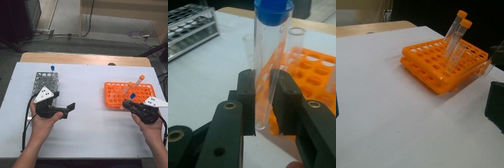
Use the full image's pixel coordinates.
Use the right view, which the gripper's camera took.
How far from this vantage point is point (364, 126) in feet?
0.691

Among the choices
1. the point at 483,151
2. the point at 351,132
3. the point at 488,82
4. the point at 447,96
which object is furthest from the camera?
the point at 488,82

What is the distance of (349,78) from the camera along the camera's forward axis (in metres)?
0.271

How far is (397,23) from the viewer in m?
0.618

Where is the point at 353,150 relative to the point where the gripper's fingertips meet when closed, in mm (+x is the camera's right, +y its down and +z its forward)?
(-76, 82, 69)

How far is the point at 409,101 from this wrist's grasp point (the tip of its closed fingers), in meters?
0.173

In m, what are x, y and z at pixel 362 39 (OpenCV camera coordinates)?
(-0.155, -0.120, 0.390)

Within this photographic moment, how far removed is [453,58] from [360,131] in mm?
191

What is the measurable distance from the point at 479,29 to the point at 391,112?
104.5 centimetres

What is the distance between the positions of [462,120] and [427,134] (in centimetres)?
8.5

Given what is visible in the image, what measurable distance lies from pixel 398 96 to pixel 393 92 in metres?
0.014

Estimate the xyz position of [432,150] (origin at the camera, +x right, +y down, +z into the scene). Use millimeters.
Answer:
(17, 96, 225)

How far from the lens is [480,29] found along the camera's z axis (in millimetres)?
1094

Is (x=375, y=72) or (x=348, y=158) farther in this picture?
(x=375, y=72)

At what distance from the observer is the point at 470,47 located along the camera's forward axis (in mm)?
451

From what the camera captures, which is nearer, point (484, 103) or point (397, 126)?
point (397, 126)

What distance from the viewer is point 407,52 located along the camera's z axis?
320 mm

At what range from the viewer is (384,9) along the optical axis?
1.723 m

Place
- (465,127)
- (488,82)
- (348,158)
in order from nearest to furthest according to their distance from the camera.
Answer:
(348,158)
(465,127)
(488,82)

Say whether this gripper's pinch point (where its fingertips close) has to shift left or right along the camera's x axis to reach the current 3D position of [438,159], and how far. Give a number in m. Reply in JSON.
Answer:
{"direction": "right", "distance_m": 0.033}

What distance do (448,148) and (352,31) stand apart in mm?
424

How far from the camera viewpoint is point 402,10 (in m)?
1.396

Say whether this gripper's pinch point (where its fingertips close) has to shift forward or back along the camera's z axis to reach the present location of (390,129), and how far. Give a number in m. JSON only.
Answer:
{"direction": "forward", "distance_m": 0.112}

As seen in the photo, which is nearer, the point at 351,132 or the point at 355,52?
the point at 351,132

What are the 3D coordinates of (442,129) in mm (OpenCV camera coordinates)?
(36, 76, 260)

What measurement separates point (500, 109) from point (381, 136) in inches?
6.56

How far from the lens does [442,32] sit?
4.234 feet
